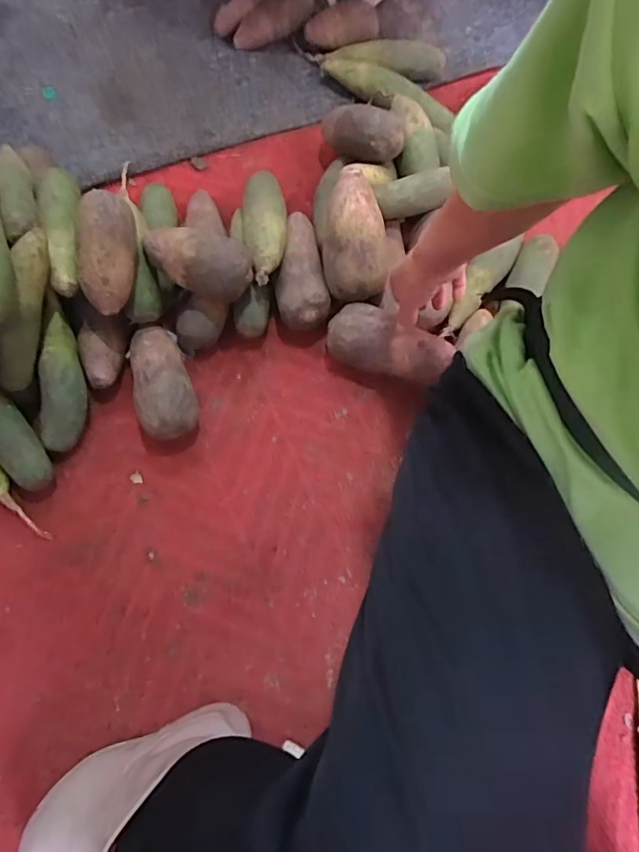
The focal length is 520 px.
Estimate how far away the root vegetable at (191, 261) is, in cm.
62.5
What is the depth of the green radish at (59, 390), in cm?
63.1
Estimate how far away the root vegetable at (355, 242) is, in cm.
66.3
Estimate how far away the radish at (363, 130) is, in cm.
71.2
